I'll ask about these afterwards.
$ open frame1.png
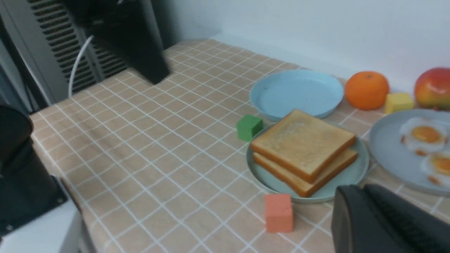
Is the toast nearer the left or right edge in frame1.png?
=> right
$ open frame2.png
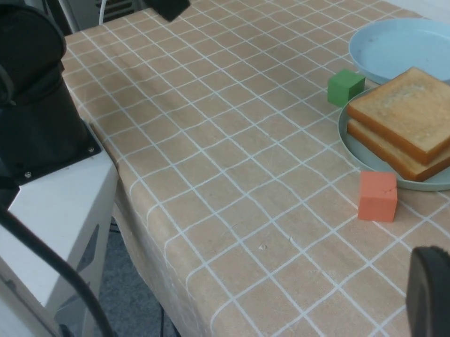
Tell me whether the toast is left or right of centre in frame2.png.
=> right
